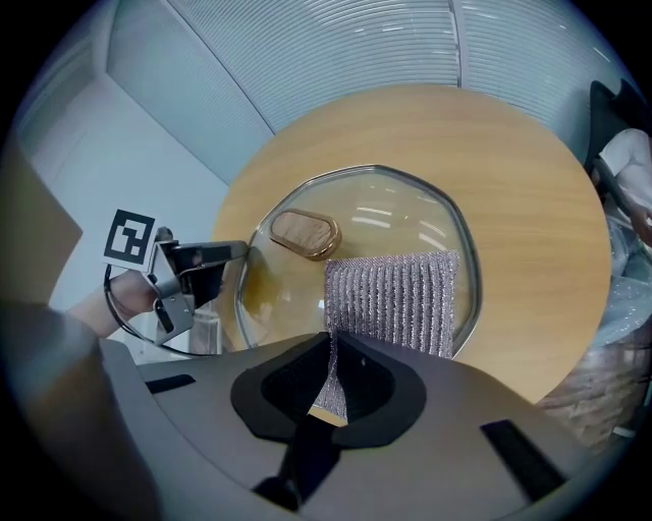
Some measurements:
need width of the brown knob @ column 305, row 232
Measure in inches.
1.4 in
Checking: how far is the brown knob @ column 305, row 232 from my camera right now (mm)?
111 mm
